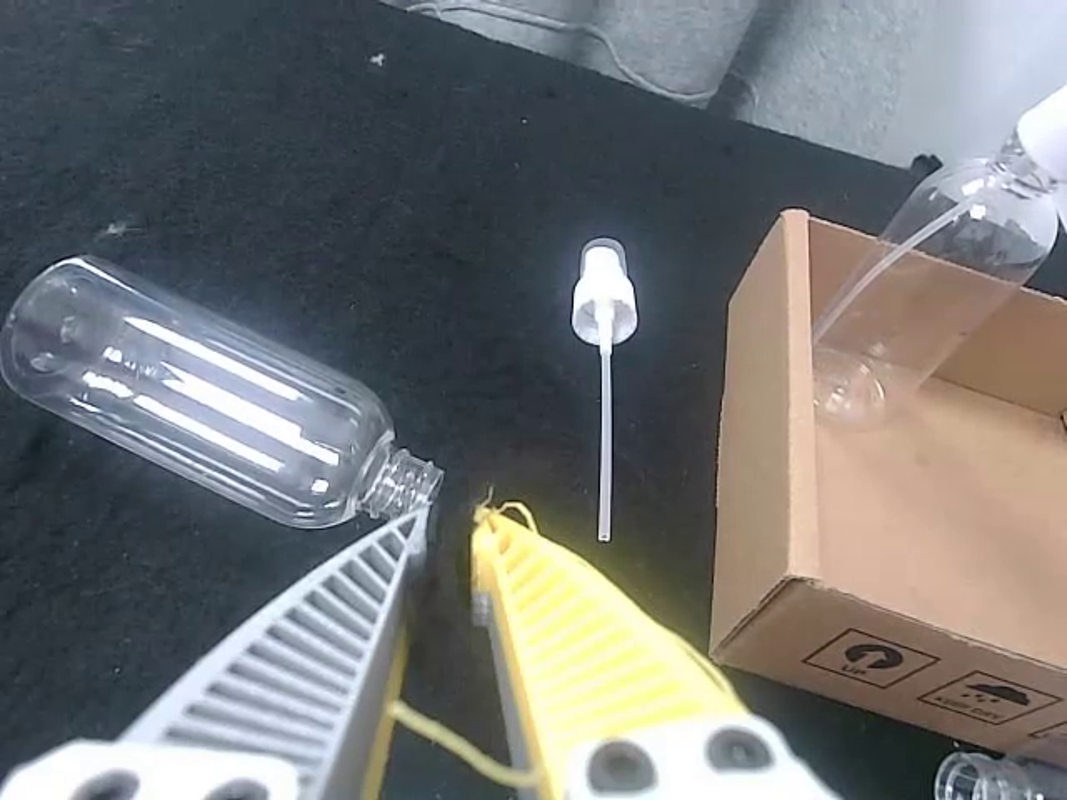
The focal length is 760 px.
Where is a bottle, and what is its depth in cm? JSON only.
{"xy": [130, 362], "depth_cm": 19.7}
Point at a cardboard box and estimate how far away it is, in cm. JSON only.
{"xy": [891, 559], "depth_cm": 24.3}
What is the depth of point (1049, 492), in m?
0.28
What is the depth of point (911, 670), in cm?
18.7
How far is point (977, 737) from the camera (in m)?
0.20
